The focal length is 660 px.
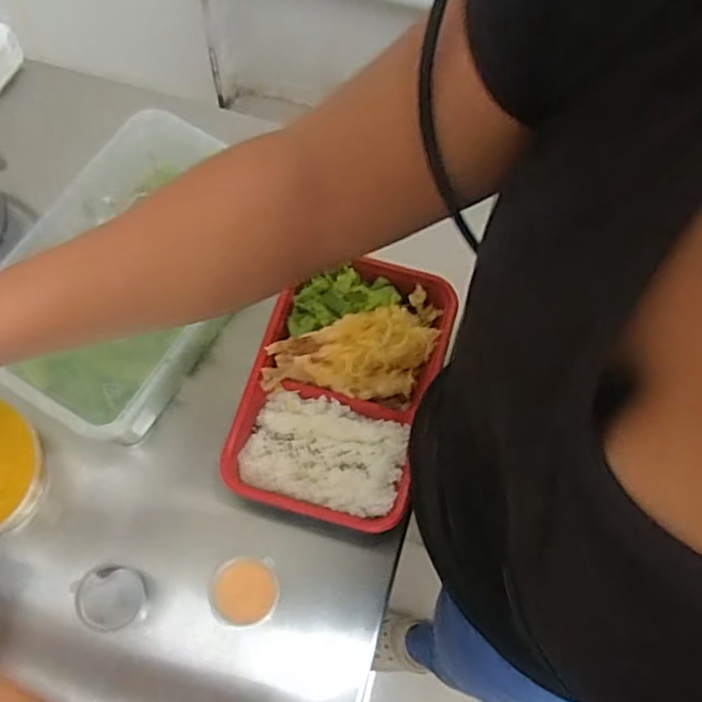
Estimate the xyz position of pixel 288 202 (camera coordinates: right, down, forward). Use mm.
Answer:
(-34, -76, 354)

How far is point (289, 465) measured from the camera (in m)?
0.488

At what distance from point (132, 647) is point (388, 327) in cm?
36.0

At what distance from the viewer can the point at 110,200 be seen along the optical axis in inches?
21.41

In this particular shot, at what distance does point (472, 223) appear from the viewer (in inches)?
13.70

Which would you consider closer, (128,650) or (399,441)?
(399,441)

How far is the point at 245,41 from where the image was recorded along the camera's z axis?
154.2 cm

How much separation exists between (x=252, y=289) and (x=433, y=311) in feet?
0.755

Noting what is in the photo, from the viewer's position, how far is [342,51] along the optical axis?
158.3 cm

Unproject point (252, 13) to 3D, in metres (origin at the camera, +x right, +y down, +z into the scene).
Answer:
(-0.214, -0.709, 1.473)

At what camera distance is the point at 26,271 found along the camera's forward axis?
1.065 ft

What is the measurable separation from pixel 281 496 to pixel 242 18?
1.300m

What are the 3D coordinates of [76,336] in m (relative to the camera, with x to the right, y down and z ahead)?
(-0.145, -0.006, 0.345)

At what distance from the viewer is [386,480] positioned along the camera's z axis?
489 millimetres

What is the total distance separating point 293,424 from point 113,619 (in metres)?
0.264

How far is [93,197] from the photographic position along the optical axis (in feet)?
1.785

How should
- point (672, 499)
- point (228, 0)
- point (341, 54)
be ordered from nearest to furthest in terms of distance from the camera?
1. point (672, 499)
2. point (228, 0)
3. point (341, 54)

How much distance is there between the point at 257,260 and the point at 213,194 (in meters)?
0.041

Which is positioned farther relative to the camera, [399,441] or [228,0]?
[228,0]

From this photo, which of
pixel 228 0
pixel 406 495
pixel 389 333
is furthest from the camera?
pixel 228 0

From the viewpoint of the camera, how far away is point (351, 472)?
48.4 centimetres

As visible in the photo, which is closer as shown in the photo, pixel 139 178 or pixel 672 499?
pixel 672 499

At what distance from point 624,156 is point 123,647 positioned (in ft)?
1.763
